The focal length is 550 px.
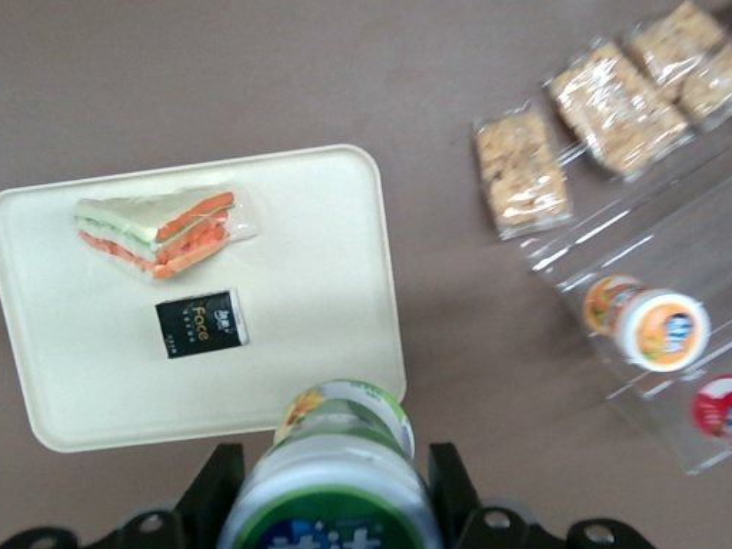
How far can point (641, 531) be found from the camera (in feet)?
1.87

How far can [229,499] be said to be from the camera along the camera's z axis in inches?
5.22

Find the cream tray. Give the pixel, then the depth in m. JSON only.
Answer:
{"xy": [69, 389], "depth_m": 0.564}

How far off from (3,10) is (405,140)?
15.36 inches

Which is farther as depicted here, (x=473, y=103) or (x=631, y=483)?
(x=631, y=483)

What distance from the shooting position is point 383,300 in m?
0.54

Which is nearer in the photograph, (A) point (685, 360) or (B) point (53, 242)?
(A) point (685, 360)

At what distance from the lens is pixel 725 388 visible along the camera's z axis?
374 millimetres

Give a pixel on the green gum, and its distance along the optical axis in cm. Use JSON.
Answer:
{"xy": [328, 516], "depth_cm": 12.3}

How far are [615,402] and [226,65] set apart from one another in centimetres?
50.1

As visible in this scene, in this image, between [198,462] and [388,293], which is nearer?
[388,293]

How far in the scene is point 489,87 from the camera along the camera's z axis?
507mm

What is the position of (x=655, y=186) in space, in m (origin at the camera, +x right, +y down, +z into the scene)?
(0.275, -0.084, 0.516)

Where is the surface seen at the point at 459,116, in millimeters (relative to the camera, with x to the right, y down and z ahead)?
(87, -147, 512)

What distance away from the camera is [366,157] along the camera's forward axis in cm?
51.4

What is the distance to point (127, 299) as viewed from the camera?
0.55 metres

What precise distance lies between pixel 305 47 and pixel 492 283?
0.28 meters

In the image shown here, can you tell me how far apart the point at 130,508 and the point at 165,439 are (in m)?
0.09

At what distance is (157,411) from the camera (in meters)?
0.56
